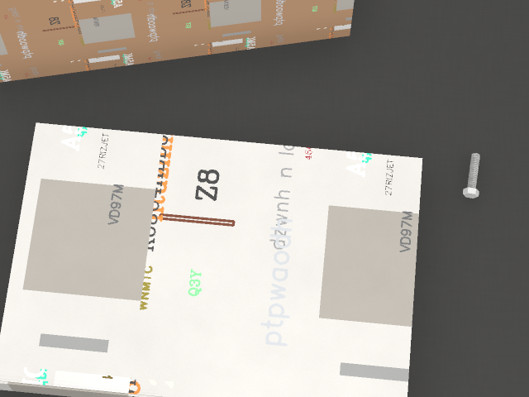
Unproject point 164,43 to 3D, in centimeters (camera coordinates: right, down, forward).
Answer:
(-5.7, -8.9, 80.4)

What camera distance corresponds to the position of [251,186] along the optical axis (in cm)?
77.8

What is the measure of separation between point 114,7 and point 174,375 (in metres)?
0.200

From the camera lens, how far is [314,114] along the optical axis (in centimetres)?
81.3

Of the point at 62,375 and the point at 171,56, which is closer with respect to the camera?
the point at 62,375

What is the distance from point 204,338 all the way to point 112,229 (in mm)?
80

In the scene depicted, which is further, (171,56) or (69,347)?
(171,56)

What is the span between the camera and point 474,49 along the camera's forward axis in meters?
0.828

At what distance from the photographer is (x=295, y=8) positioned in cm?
78.8

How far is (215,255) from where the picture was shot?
764 mm

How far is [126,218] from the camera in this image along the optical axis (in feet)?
2.530

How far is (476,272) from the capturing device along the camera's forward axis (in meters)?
0.780

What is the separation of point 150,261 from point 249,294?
5.6cm

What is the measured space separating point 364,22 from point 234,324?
0.205 m

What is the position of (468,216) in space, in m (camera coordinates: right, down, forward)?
(0.115, 0.010, 0.791)

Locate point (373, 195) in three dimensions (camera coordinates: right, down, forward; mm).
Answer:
(60, -2, 776)

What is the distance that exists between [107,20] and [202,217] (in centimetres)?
11.9

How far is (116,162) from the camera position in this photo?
2.568ft

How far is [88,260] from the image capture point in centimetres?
76.3
